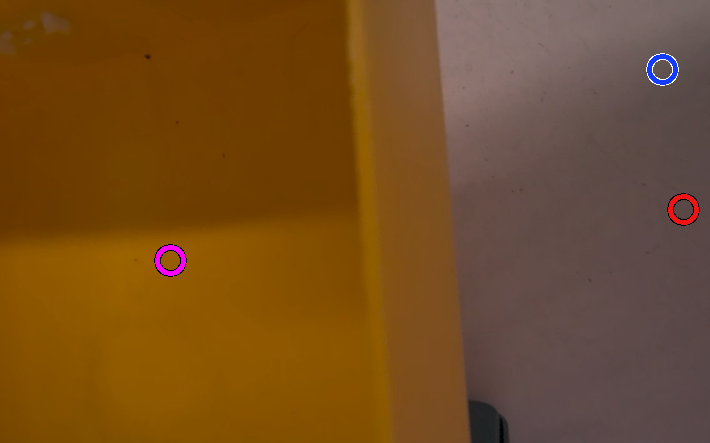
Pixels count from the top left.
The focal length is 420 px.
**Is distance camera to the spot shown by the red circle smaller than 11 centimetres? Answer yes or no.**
No

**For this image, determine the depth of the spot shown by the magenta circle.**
Around 12.7 centimetres

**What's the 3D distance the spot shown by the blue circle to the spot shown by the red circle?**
Around 3.9 centimetres

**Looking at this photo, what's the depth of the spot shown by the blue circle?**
Around 13.8 centimetres

